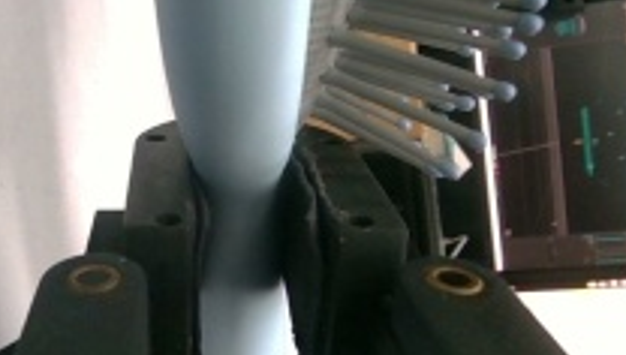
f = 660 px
Question: Measure the straight-line distance from point (x=302, y=239) to point (x=513, y=172). In meters, please.
Answer: 1.73m

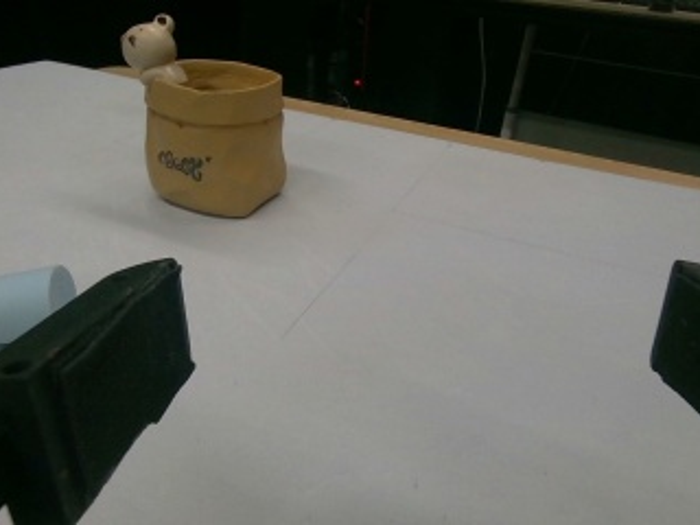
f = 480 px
Question: Measure the straight-line distance from point (x=694, y=372) to point (x=318, y=285). In meters, please.
Answer: 0.18m

